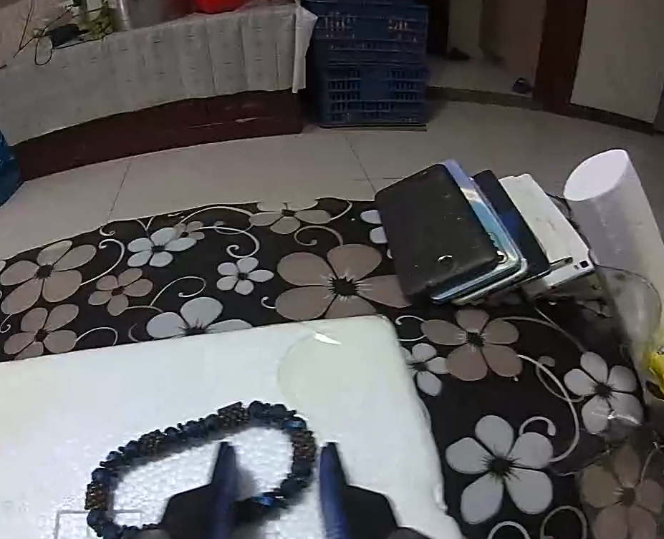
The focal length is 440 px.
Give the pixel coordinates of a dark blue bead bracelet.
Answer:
(202, 438)

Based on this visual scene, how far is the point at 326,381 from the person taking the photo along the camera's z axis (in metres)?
0.145

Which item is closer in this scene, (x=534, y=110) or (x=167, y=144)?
(x=167, y=144)

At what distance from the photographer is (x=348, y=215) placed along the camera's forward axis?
1.288ft

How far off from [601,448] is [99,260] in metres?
0.409

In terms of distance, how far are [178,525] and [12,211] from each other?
1.639 m

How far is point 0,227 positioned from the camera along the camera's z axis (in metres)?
1.186

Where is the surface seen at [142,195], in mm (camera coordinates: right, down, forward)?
(-572, -246, 1269)

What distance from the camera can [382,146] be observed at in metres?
1.535

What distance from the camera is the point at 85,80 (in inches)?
49.13

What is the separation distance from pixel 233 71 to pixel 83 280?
1.252 m

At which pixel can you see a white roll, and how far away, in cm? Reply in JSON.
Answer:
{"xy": [617, 205], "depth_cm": 20.6}

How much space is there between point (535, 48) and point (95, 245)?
271.6cm

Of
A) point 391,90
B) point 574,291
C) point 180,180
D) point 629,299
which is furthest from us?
point 391,90

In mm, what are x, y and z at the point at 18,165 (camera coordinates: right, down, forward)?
(-1190, -473, 1385)

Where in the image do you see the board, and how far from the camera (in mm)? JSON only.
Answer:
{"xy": [30, 442], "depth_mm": 118}

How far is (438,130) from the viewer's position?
1691mm

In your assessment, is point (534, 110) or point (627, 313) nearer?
point (627, 313)

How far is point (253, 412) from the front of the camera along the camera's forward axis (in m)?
0.131

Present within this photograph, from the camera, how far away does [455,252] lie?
0.308 meters

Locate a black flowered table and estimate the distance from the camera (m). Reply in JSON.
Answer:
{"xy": [496, 456], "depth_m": 0.220}
